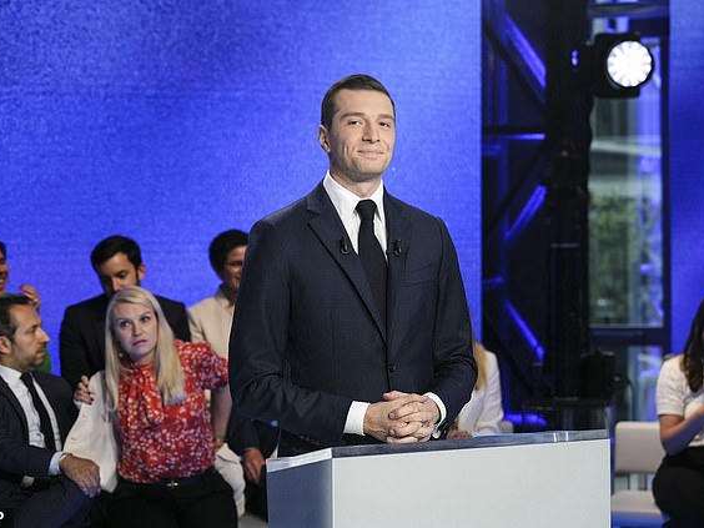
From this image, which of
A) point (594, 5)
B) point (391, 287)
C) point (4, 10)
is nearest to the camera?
point (391, 287)

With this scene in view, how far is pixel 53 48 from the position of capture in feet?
33.4

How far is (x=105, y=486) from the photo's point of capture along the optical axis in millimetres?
7722

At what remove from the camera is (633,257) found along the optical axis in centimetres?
1642

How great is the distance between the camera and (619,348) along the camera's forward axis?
13.6 m

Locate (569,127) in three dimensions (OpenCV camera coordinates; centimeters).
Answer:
(104, -65, 1102)

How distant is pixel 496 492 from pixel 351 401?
65 centimetres

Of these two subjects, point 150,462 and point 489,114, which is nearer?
point 150,462

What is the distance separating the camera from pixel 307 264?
14.3ft

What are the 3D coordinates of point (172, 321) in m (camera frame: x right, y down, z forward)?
(-0.70, 0.23, 9.02)

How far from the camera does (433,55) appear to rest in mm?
11046

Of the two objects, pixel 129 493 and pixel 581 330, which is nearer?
pixel 129 493

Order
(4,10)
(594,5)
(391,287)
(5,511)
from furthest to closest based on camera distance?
(594,5)
(4,10)
(5,511)
(391,287)

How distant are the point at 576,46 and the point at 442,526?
7.60m

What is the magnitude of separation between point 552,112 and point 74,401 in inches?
153

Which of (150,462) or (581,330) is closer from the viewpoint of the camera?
(150,462)

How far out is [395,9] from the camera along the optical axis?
11.0 meters

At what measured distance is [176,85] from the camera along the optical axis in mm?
10550

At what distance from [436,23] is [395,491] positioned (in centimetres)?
780

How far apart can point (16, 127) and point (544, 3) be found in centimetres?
283

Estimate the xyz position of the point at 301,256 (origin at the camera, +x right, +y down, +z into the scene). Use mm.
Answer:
(-96, -14, 4375)

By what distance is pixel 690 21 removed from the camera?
453 inches

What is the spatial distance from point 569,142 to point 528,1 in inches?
44.3
